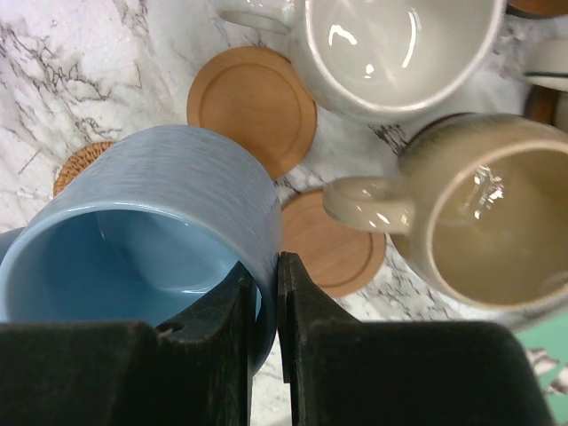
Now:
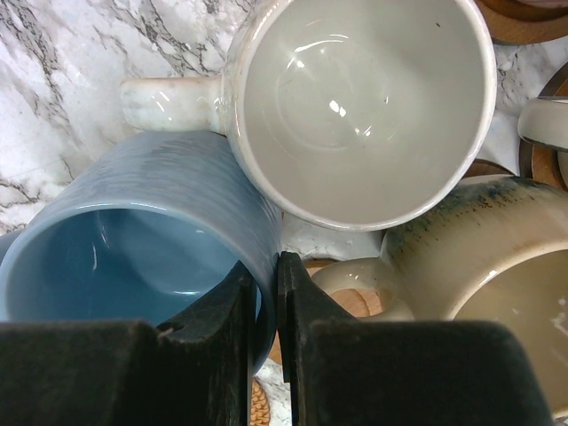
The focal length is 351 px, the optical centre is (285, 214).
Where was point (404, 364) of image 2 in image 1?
on the gripper
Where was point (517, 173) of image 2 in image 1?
hidden
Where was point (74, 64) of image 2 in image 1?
out of view
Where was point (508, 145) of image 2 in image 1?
[514, 106]
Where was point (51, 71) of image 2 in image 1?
out of view
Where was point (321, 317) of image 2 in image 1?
on the gripper
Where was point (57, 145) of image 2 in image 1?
[134, 51]
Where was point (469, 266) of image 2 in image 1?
[465, 159]
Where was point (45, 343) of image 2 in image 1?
on the gripper
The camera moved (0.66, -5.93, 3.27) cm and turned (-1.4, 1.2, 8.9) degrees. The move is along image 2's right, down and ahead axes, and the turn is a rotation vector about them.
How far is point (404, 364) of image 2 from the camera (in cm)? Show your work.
Match in image 1: it moves with the camera, so can't triangulate
Depth ≈ 3.2 cm
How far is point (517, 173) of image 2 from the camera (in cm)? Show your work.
Match in image 1: hidden, so can't triangulate
Depth ≈ 20.3 cm
